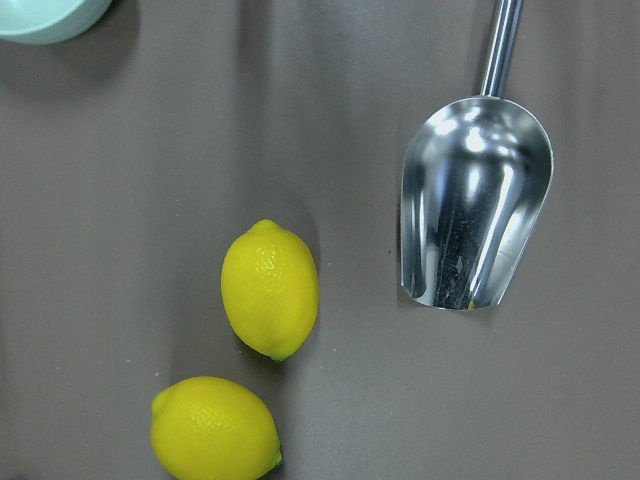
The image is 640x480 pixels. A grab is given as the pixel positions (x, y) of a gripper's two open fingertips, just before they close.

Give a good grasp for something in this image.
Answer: [[216, 256], [327, 323]]

